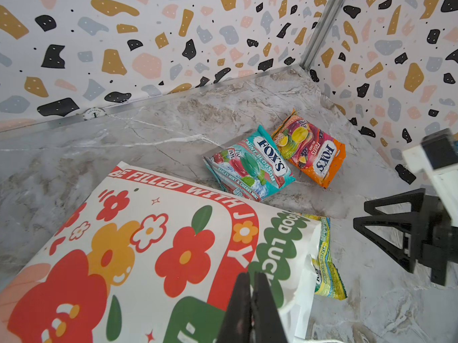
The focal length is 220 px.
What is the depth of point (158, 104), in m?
0.49
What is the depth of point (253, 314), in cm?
7.3
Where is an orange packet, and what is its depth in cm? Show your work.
Location: (313, 151)
Opposite edges: (278, 128), (338, 169)
Size in pixels = sqrt((338 - 278)^2 + (169 - 128)^2) = 73 px
Physical size: about 16.1 cm
Depth = focal length * physical size / size in pixels = 220 * 16.1 / 73 = 48.5 cm
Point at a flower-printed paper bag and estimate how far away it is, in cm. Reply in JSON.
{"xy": [137, 255], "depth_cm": 16.8}
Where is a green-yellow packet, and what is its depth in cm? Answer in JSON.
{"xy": [329, 287], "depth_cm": 36.3}
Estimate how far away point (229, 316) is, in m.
0.07
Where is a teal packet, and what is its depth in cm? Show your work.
Location: (249, 167)
Opposite edges: (235, 143), (265, 197)
Size in pixels = sqrt((265 - 235)^2 + (197 - 143)^2) = 62 px
Physical size: about 11.7 cm
Depth = focal length * physical size / size in pixels = 220 * 11.7 / 62 = 41.5 cm
